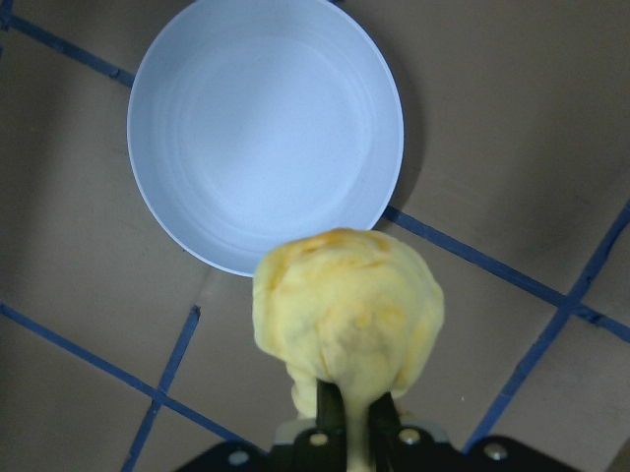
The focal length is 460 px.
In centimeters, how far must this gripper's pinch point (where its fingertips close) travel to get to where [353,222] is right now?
18.2

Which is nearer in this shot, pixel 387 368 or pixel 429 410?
pixel 387 368

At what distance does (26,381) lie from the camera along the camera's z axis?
0.424 metres

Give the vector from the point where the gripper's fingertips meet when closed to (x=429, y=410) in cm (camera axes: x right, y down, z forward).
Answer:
(7.7, 8.0, 20.1)

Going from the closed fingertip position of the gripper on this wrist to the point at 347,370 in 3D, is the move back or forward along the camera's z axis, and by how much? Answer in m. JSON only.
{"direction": "back", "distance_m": 0.018}

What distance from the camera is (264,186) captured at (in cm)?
34.9

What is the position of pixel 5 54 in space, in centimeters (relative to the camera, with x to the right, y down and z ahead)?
(-25.2, -14.7, 36.7)

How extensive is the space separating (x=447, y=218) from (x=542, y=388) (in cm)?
14.8

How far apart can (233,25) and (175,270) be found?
0.639ft

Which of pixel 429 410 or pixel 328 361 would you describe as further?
pixel 429 410

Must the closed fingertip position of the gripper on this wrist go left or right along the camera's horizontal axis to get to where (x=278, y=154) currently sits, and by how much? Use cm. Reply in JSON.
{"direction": "left", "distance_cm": 4.1}

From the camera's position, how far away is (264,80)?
33.4cm

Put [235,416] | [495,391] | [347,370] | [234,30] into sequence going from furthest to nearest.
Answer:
[235,416]
[495,391]
[234,30]
[347,370]

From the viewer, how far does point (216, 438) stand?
1.312ft

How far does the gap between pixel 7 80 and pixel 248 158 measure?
0.214 meters

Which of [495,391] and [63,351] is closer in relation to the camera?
[495,391]

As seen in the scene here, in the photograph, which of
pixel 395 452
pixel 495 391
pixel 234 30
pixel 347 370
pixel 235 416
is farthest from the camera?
pixel 235 416

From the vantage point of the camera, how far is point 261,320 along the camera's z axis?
0.540 ft

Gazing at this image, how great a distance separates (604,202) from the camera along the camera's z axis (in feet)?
1.021

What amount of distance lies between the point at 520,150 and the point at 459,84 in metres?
0.062

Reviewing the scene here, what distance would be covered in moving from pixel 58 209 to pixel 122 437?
212 millimetres

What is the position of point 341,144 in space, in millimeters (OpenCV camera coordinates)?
(17, -67, 333)

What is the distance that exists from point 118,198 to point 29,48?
0.450 feet

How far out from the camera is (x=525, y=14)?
298 mm

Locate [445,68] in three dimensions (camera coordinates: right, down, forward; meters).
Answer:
(0.088, -0.115, 0.313)

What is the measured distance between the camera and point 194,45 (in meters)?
0.330

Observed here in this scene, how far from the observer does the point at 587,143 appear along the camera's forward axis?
0.306 meters
